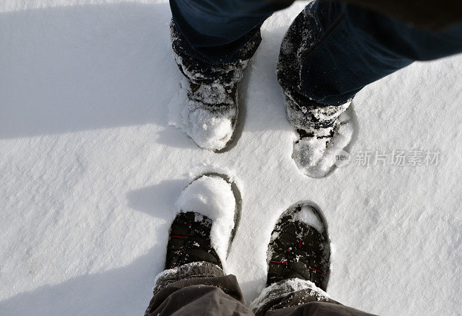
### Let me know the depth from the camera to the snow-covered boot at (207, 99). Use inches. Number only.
27.0

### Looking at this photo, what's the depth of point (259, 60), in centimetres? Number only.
73.0

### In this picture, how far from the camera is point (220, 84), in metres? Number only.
0.675

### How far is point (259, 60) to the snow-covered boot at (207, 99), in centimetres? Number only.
14.3

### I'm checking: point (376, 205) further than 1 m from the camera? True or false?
False

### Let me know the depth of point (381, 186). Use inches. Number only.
28.1

